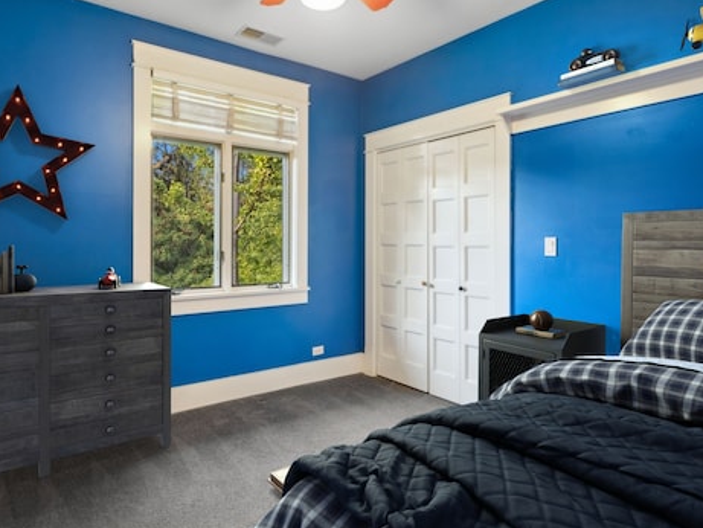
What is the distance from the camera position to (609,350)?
2733 mm

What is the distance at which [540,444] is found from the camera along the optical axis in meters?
1.14

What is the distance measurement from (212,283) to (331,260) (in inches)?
43.3

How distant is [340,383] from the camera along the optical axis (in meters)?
3.97

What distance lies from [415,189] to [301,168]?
3.22ft

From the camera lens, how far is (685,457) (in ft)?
3.66

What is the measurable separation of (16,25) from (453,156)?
117 inches

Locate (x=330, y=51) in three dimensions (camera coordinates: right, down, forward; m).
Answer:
(-0.18, -1.70, 3.59)

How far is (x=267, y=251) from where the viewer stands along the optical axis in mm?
3827

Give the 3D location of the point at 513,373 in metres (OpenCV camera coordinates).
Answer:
(0.92, 0.62, 2.69)

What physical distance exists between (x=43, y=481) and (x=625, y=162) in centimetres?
352

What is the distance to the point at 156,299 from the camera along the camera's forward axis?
2.63 m

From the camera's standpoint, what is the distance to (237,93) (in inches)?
136

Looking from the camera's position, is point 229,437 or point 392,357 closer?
point 229,437

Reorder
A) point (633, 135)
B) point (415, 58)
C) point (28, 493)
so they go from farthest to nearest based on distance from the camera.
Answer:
1. point (415, 58)
2. point (633, 135)
3. point (28, 493)

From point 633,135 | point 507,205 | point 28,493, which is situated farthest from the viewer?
point 507,205

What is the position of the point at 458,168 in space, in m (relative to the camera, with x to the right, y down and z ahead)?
(0.80, -0.72, 3.49)

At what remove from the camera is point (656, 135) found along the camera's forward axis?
8.20 feet

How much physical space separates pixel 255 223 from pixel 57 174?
146cm

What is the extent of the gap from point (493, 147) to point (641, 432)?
2413 millimetres

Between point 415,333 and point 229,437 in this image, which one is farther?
point 415,333

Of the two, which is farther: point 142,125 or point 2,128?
point 142,125

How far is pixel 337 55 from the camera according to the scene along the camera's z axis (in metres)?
3.69
